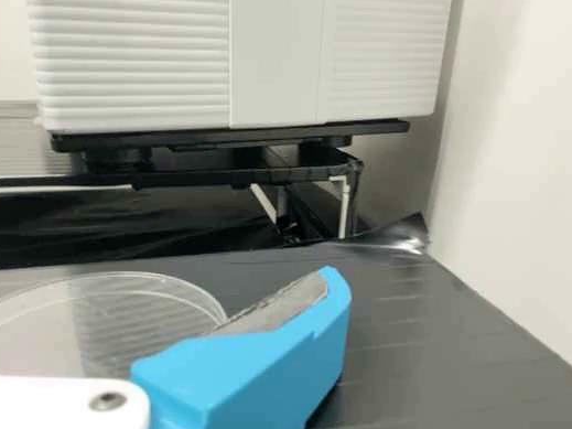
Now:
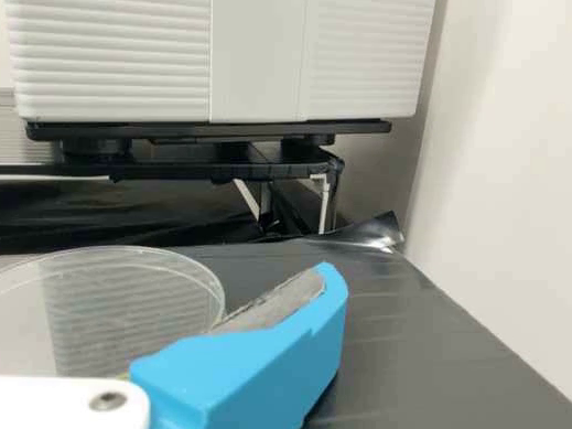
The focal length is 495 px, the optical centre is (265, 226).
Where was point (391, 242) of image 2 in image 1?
[420, 243]
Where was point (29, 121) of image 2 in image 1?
[53, 134]
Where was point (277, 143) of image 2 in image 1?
[294, 147]
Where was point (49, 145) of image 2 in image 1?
[70, 155]
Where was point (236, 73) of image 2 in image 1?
[255, 78]
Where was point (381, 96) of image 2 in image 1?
[400, 96]
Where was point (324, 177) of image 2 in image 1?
[344, 178]
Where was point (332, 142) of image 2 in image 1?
[349, 144]
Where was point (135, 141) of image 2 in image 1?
[155, 150]
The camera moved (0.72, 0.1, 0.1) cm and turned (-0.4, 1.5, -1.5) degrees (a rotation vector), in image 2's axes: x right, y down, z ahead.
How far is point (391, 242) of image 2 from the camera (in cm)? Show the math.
Same point in image 1: (420, 243)
Lens distortion: small
Corrected for the turn = (420, 243) rotated by (0.4, -1.5, 1.5) degrees = (405, 243)
Parallax in x = 405 - 391 = 14 px
Pixels from centre = 405 - 265 = 140 px
Depth = (focal length · move right - pixels from centre · move ahead) / parallax = (495 · 0.72 - 140 · 0.1) / 14 = (356.4 - 14) / 14 = 342.4 / 14 = 24.5 cm
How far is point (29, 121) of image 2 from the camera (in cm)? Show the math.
Same point in image 1: (53, 134)
Lens distortion: small
Corrected for the turn = (53, 134) rotated by (0.4, -1.5, 1.5) degrees = (40, 124)
Parallax in x = 40 - 29 = 11 px
Pixels from centre = 40 - 265 = -225 px
Depth = (focal length · move right - pixels from centre · move ahead) / parallax = (495 · 0.72 - (-225) · 0.1) / 11 = (356.4 - (-22.5)) / 11 = 378.9 / 11 = 34.4 cm
